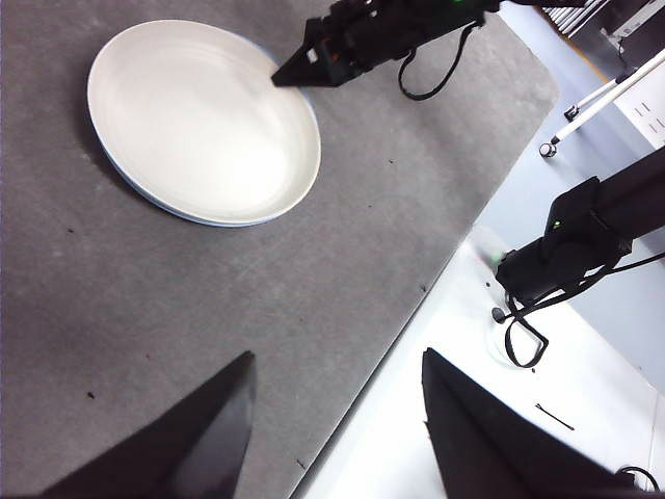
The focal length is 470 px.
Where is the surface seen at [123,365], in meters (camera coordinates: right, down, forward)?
(-0.152, 0.081, 0.332)

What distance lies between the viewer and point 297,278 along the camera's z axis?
1.423 ft

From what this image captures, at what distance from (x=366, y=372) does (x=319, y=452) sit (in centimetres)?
8.2

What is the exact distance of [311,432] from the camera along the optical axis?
1.240 feet

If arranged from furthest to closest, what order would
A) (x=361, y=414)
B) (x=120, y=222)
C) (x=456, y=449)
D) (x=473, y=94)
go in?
(x=473, y=94)
(x=361, y=414)
(x=120, y=222)
(x=456, y=449)

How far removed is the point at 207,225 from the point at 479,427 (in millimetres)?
362

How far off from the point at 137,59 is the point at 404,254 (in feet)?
1.055

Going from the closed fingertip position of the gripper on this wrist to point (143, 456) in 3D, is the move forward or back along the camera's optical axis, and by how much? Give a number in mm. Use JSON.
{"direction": "back", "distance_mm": 48}

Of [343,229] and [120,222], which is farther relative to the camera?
[343,229]

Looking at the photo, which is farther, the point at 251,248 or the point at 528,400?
the point at 528,400

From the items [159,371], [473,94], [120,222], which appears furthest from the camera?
[473,94]

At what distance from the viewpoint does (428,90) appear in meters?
0.673

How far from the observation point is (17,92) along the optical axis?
0.377 m

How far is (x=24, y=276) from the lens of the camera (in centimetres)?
32.4

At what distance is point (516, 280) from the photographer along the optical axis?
535 mm

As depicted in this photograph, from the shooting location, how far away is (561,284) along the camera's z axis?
1.622ft

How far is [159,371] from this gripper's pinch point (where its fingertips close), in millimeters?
261

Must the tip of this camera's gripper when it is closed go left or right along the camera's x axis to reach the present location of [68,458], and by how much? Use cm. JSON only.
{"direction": "left", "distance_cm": 17.0}

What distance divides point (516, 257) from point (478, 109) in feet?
0.917

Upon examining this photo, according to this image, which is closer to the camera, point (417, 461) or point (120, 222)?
point (120, 222)

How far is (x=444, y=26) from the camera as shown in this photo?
16.64 inches

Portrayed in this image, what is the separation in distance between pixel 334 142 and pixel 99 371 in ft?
1.095

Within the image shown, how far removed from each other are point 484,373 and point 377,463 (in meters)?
0.163

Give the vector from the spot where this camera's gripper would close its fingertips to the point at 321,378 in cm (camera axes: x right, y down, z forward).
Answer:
(-1.7, 8.0, 27.9)

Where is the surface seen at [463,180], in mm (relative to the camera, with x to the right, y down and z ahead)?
(163, -92, 622)

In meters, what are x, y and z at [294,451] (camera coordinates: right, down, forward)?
(-0.035, 0.156, 0.365)

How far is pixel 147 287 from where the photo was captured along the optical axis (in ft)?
1.189
